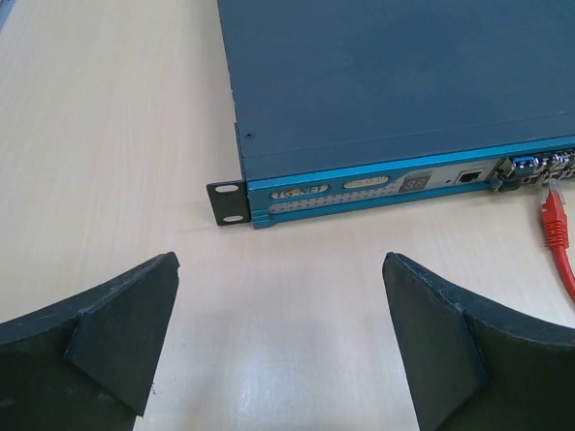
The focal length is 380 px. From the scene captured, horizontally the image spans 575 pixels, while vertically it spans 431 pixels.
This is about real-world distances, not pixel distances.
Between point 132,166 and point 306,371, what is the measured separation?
0.534ft

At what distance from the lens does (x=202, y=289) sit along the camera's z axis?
0.660ft

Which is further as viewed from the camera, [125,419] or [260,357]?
[260,357]

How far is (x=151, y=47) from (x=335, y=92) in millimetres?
164

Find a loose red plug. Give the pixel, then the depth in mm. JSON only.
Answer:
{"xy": [556, 216], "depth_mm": 215}

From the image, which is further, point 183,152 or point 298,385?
point 183,152

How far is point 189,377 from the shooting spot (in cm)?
18.0

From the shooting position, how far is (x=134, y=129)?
10.09 inches

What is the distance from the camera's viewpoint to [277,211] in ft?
0.711

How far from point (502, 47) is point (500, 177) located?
3.55 inches

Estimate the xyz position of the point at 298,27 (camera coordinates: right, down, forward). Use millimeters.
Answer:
(7, -124, 251)

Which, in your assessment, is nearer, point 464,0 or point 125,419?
point 125,419

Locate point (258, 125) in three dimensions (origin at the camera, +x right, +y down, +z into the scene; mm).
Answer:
(-16, -49, 209)

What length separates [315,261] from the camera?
208mm

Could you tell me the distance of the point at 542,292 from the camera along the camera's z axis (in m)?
0.198

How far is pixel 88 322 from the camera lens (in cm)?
8.6

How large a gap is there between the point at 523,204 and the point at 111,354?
22.9cm

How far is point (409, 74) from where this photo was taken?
229 mm
